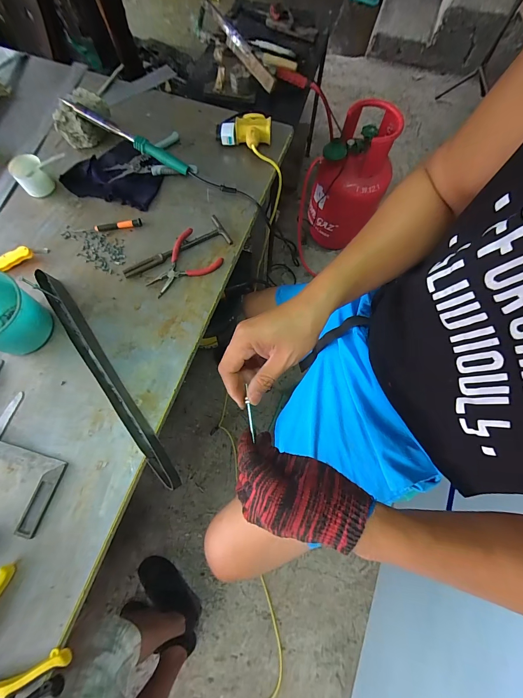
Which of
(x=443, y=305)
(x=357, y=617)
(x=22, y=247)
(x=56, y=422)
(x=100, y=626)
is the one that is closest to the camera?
(x=443, y=305)

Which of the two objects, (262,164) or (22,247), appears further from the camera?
(262,164)

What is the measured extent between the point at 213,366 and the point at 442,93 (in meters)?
2.36

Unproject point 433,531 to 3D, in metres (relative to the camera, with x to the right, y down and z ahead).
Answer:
(0.164, 0.174, 0.289)

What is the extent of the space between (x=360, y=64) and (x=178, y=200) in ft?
7.72

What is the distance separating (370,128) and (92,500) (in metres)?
1.38

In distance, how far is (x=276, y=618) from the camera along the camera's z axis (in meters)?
1.05

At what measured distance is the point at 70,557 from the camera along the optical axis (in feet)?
1.50

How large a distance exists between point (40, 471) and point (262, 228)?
2.545 ft

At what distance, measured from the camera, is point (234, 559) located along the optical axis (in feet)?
1.54

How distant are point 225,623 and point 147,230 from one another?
4.189ft

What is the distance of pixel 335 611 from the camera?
1.07 m

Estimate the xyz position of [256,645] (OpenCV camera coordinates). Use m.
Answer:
(-0.016, 1.012, 1.032)

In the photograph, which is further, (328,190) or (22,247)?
(328,190)

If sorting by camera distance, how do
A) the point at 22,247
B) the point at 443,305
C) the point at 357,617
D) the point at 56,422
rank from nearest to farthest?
1. the point at 443,305
2. the point at 56,422
3. the point at 22,247
4. the point at 357,617

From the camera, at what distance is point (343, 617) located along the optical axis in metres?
1.06

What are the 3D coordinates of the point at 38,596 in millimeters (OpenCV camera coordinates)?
(-327, 362, 443)

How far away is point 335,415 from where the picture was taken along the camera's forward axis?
49.3 cm

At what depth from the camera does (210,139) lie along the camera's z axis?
2.391 feet

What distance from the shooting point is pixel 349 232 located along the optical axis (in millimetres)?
1388

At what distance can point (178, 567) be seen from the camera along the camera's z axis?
3.579ft

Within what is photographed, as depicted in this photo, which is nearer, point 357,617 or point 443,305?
point 443,305

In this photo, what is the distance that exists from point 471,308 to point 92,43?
1903 mm
